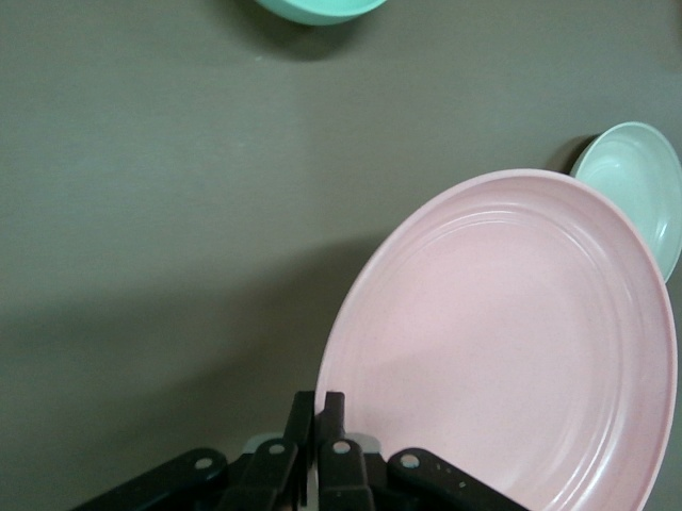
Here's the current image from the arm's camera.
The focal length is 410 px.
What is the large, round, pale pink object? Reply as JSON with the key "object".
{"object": "plate"}

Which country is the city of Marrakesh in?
Marrakesh is in Morocco.

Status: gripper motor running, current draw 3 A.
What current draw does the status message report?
The status message reports a current draw of 3 A.

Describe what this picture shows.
A black gripper is holding the edge of a pink plate above a grey surface, with two greenish dishes partly in view.

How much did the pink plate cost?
Can't tell from the photo.

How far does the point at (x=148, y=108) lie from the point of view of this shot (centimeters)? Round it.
approx. 26 centimetres

